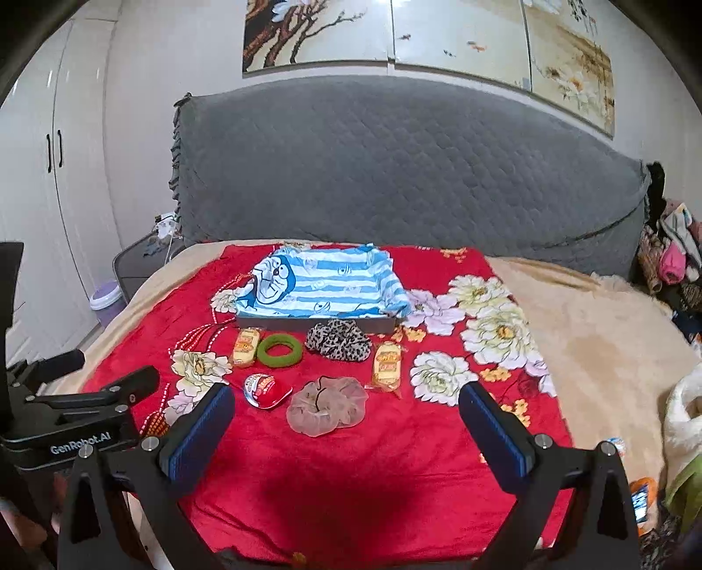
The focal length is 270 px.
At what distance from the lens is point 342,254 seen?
2.153 feet

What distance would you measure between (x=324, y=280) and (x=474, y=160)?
63.1 cm

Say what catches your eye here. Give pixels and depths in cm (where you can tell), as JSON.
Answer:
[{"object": "beige scrunchie", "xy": [327, 406], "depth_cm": 31.2}, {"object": "blue striped cartoon cloth", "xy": [325, 285], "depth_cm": 62.2}, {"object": "beige bedcover", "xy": [606, 333]}, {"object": "leopard scrunchie", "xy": [339, 340], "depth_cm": 42.8}, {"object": "green hair ring", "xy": [279, 350]}]

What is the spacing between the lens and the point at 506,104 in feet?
2.009

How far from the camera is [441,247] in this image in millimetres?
860

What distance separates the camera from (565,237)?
2.519 ft

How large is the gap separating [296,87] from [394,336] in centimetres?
84.1

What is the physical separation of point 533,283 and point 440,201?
1.285 feet

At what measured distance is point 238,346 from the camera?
1.404 ft

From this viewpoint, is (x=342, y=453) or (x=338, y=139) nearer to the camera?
(x=342, y=453)

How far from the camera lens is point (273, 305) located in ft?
1.849

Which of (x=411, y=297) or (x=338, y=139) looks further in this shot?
(x=338, y=139)

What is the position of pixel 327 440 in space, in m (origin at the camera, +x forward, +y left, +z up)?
(0.308, 0.027, -0.169)

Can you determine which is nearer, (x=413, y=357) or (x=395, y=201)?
(x=413, y=357)

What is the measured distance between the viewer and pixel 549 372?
15.22 inches

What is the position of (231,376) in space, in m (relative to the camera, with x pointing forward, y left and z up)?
(0.396, 0.189, -0.113)

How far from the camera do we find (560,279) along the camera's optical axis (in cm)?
67.4

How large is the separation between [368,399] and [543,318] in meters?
0.474
